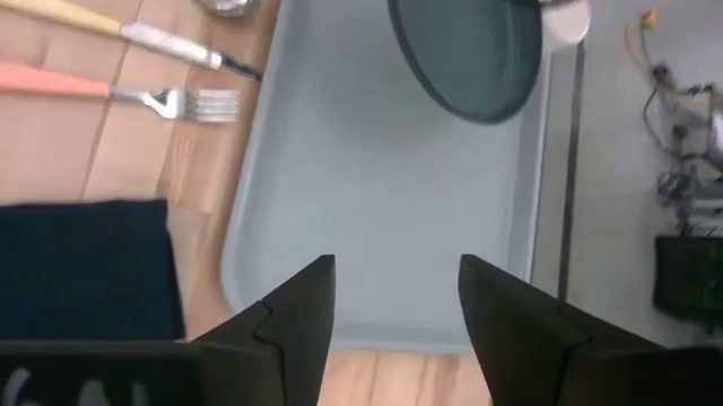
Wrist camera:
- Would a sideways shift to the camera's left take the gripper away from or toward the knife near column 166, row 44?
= toward
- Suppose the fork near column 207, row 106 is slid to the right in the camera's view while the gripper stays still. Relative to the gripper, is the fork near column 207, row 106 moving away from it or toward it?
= toward it
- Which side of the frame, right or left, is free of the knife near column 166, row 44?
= right
